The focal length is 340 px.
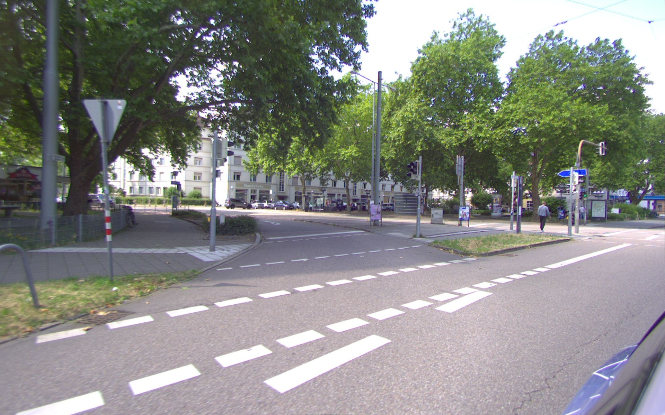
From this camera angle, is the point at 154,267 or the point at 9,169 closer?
the point at 154,267

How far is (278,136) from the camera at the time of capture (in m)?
22.5

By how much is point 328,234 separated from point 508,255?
8.00 meters

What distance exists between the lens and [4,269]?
6563 millimetres

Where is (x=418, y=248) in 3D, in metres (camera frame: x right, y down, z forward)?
(3.03, 1.44, 11.48)

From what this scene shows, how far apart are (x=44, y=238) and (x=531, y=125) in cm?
3358

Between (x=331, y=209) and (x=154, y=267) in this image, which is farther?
(x=331, y=209)

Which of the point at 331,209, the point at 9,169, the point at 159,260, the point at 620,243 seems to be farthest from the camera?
the point at 331,209

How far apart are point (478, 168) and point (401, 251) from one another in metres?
42.0

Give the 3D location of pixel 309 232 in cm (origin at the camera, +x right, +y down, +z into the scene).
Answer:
(-93, 138, 1692)

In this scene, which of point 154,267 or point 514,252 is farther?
point 514,252

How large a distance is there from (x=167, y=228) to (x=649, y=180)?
247 ft

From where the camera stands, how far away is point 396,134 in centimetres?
3779

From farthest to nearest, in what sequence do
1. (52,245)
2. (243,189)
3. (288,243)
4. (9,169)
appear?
(243,189)
(9,169)
(288,243)
(52,245)

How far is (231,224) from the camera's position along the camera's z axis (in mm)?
15600

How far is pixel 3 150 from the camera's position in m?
29.7

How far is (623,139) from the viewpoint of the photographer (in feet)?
97.0

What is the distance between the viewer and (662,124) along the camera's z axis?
2175 inches

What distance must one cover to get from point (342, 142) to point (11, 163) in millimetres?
34756

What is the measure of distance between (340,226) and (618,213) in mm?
42615

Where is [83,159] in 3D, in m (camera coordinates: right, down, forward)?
(-11.34, -1.99, 15.95)

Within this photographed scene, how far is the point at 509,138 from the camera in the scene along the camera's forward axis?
38.6 metres

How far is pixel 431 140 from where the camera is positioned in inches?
1544
